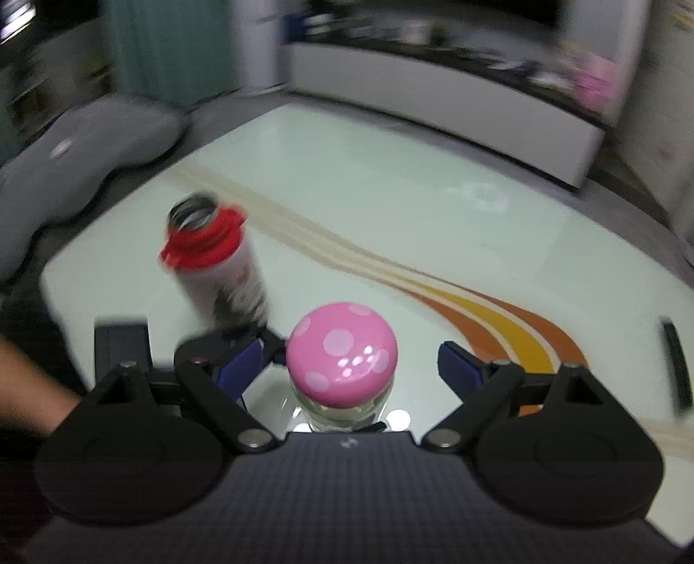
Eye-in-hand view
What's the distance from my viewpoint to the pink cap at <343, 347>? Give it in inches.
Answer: 7
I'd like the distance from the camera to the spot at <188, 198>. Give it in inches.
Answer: 9
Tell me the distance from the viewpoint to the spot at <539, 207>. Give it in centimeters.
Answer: 47
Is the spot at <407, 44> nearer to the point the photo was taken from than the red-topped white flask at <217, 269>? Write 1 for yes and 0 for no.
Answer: 0
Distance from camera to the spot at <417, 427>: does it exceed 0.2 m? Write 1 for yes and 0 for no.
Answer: 1
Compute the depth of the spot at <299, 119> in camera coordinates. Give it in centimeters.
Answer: 64
